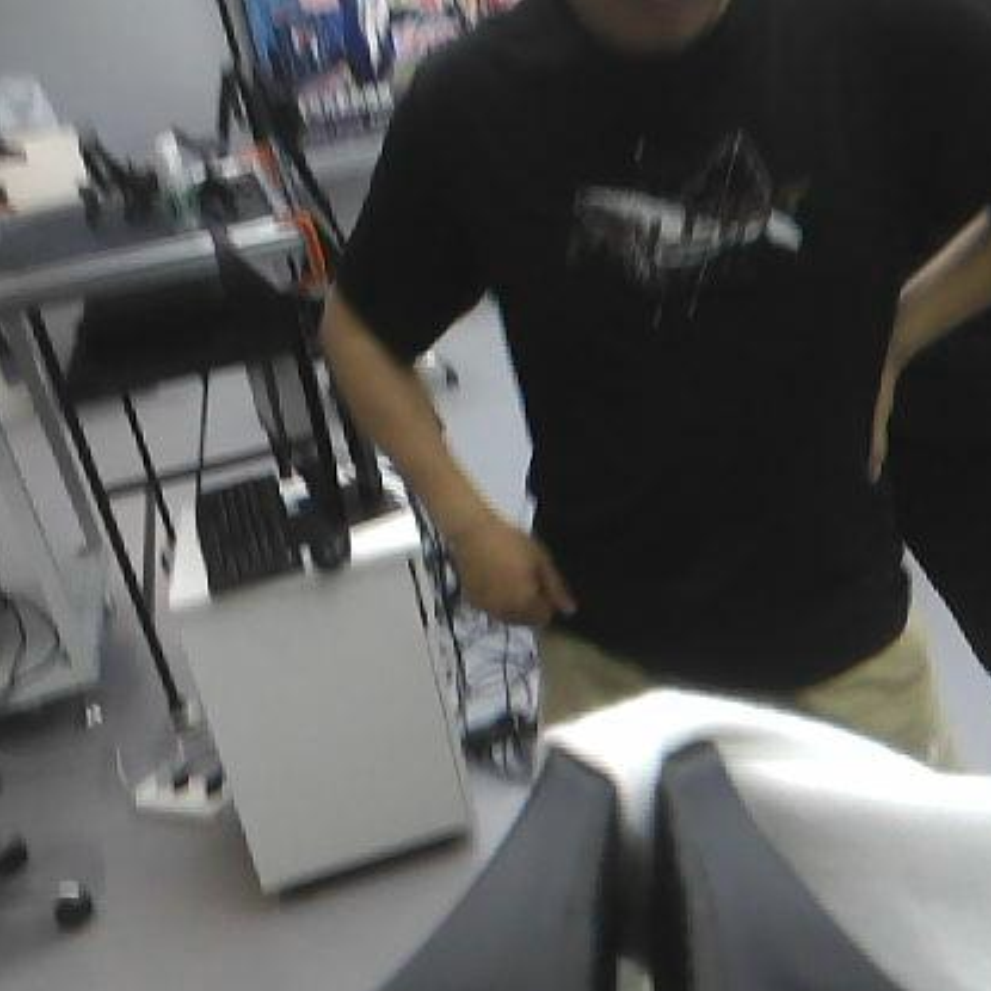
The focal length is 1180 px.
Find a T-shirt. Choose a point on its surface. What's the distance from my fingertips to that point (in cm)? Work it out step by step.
Where the fingertips would meet: pixel (648, 822), depth: about 12.0 cm
T-shirt: pixel (686, 230), depth: about 81.5 cm
Ahead = object depth - fingertip depth = 81.5 - 12.0 = 69.5 cm
Right of the fingertips: about 3.6 cm
Down from the fingertips: about -22.6 cm
Distance = sqrt(ahead^2 + right^2 + down^2) = sqrt(69.5^2 + 3.6^2 + (-22.6)^2) = 73.2 cm
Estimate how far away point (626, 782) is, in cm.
10.4
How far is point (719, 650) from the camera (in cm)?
98.4
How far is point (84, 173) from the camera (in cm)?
320.8
